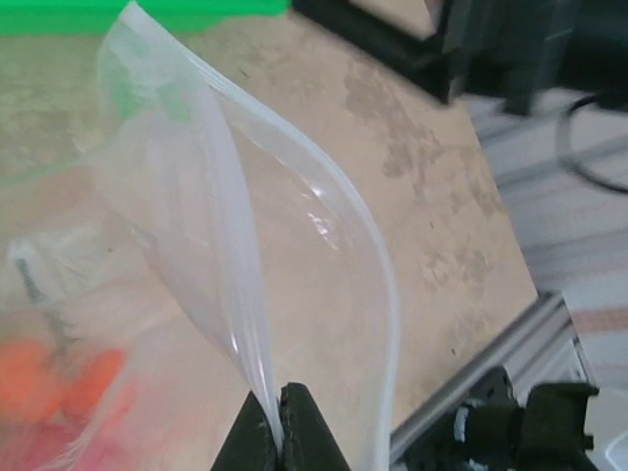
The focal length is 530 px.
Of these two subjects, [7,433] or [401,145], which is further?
[401,145]

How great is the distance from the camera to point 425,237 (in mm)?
622

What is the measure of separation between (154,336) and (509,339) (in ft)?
1.59

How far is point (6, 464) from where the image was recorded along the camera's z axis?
0.961 feet

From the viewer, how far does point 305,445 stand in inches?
2.87

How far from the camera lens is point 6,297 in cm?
32.2

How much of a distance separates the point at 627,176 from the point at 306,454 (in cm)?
75.7

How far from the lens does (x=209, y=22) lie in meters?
0.45

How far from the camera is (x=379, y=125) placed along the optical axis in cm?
61.1

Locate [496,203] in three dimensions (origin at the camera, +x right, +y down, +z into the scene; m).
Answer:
(0.247, -0.044, 0.742)

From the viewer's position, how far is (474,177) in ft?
2.36

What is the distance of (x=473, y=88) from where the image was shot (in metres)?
0.20

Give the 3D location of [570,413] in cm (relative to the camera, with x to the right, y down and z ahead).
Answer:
(22.1, 15.3, 47.5)

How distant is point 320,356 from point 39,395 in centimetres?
24.0

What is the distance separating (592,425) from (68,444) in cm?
41.1

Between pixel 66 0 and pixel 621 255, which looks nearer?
pixel 66 0

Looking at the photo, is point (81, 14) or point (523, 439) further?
point (523, 439)
